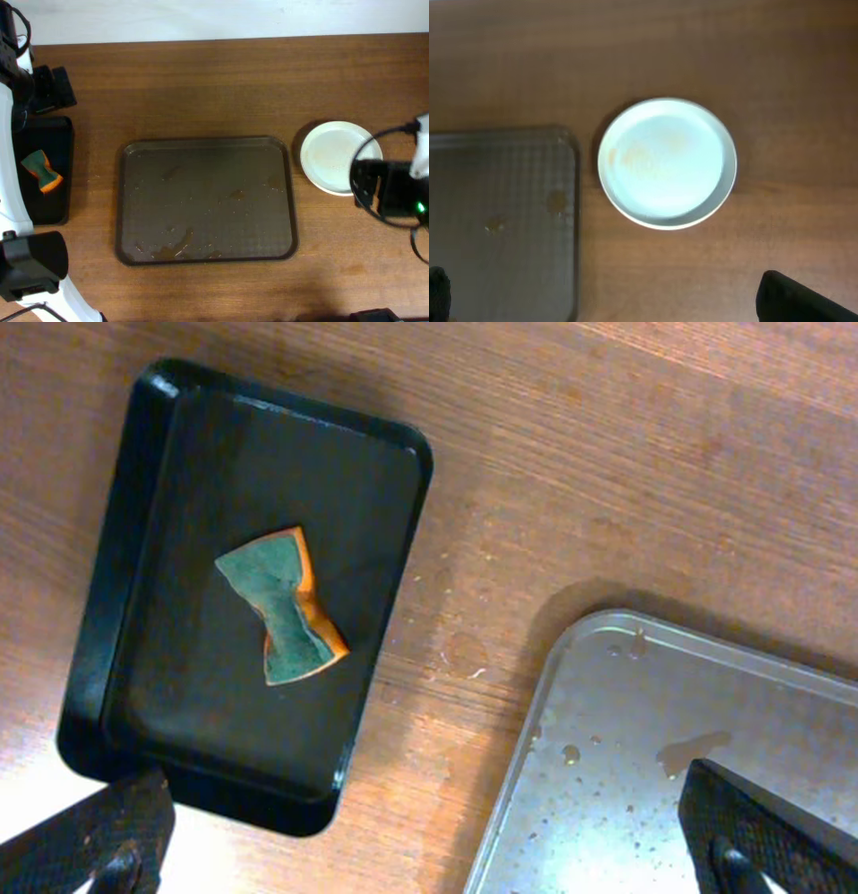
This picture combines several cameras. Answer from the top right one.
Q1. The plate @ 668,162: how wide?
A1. approximately 19.7 cm

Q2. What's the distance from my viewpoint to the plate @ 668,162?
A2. approximately 47.2 cm

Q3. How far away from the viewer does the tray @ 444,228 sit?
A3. approximately 48.1 cm

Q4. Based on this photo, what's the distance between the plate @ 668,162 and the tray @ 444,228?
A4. approximately 34.6 cm

